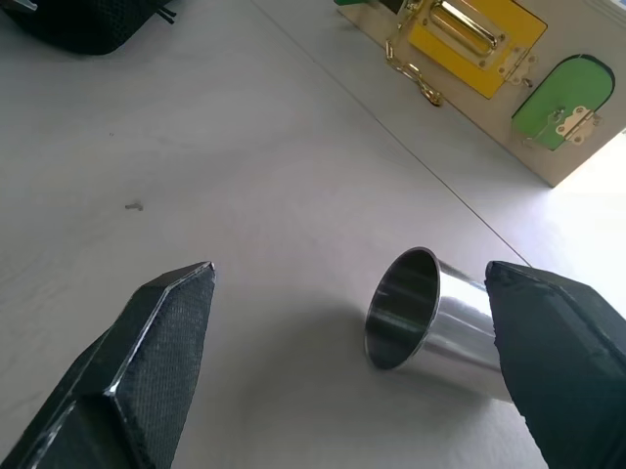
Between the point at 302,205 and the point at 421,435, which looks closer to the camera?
the point at 421,435

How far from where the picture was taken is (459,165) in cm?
31.8

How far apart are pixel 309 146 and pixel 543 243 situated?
192 mm

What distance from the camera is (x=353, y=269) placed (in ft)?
0.71

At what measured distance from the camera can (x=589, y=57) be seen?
0.28m

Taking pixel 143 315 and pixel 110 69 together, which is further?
pixel 110 69

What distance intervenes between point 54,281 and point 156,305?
11.6 centimetres

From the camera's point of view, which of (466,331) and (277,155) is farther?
(277,155)

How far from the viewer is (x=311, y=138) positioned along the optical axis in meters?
0.27

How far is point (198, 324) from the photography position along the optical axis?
0.291 ft

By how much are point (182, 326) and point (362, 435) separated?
119 mm

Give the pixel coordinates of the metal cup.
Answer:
(430, 317)

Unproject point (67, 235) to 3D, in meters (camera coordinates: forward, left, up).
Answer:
(0.170, 0.109, 0.000)

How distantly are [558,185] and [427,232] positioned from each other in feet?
0.60

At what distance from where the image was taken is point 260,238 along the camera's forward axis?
0.677 feet

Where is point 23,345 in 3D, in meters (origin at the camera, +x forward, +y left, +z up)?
(0.141, 0.107, -0.041)

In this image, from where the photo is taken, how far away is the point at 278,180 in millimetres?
236

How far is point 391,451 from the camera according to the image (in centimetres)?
16.4
